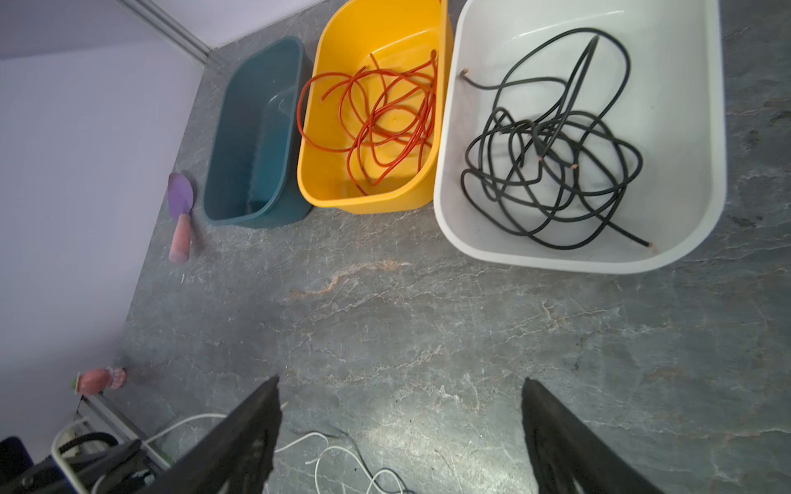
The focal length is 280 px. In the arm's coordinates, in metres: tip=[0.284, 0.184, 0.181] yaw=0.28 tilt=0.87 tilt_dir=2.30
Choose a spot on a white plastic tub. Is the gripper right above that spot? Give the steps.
White plastic tub: at (665, 115)
Where the gripper would land: (488, 354)
Error right in the image ~ 0.147 m
Error up in the image ~ 0.159 m
Image right, in the arm's axes = (cos(yaw), sin(yaw)) = (cos(0.28), sin(0.28)) = (0.961, 0.276)
Image up, in the arm's axes = (-sin(yaw), cos(yaw)) = (-0.276, 0.961)
Move = error right * image right + error up * image up = 0.147 * (0.961, 0.276) + 0.159 * (-0.276, 0.961) = (0.097, 0.193) m
Goal = tip + move = (0.284, 0.184) + (0.097, 0.193) = (0.381, 0.377) m
Length of the move = sqrt(0.097**2 + 0.193**2) = 0.216 m
Lined up (within 0.02 m)? 0.216 >= 0.02, so no
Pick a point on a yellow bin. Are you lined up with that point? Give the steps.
Yellow bin: at (391, 29)
Where the gripper would land: (488, 354)
Error right in the image ~ -0.078 m
Error up in the image ~ 0.355 m
Image right, in the arm's axes = (cos(yaw), sin(yaw)) = (cos(0.28), sin(0.28)) = (0.961, 0.276)
Image up, in the arm's axes = (-sin(yaw), cos(yaw)) = (-0.276, 0.961)
Move = error right * image right + error up * image up = -0.078 * (0.961, 0.276) + 0.355 * (-0.276, 0.961) = (-0.173, 0.320) m
Goal = tip + move = (0.284, 0.184) + (-0.173, 0.320) = (0.111, 0.504) m
Length of the move = sqrt((-0.173)**2 + 0.320**2) = 0.364 m
Lined up (within 0.02 m)? 0.364 >= 0.02, so no
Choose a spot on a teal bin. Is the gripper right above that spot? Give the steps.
Teal bin: at (251, 196)
Where the gripper would land: (488, 354)
Error right in the image ~ -0.336 m
Error up in the image ~ 0.205 m
Image right, in the arm's axes = (cos(yaw), sin(yaw)) = (cos(0.28), sin(0.28)) = (0.961, 0.276)
Image up, in the arm's axes = (-sin(yaw), cos(yaw)) = (-0.276, 0.961)
Move = error right * image right + error up * image up = -0.336 * (0.961, 0.276) + 0.205 * (-0.276, 0.961) = (-0.379, 0.104) m
Goal = tip + move = (0.284, 0.184) + (-0.379, 0.104) = (-0.095, 0.288) m
Length of the move = sqrt((-0.379)**2 + 0.104**2) = 0.393 m
Lined up (within 0.02 m)? 0.393 >= 0.02, so no
